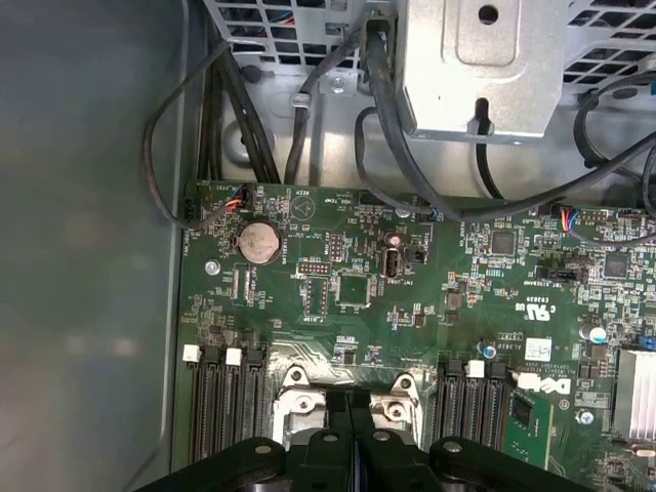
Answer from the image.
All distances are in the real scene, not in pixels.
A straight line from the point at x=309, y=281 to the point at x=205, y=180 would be 2.9 in long.
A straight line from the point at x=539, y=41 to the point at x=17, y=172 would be 5.8 in long.
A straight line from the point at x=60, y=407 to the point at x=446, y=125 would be 5.7 in long.
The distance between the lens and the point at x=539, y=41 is 4.8 in.
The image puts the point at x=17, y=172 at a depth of 3.9 in.
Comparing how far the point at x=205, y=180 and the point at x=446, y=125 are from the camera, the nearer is the point at x=446, y=125.
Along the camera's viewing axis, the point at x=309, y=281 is 8.1 in out.
